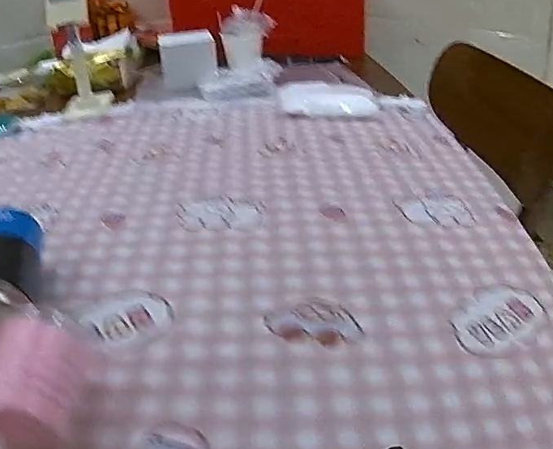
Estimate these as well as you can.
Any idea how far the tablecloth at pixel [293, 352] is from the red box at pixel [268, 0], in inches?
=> 33.1 in
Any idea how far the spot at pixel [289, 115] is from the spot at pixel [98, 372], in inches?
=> 19.7 in
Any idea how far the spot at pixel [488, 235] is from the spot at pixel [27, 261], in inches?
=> 16.0 in
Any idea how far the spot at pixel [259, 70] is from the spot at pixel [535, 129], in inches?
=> 17.1 in
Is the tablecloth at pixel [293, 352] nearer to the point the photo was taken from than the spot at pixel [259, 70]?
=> yes
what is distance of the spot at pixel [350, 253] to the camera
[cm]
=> 42.4 cm
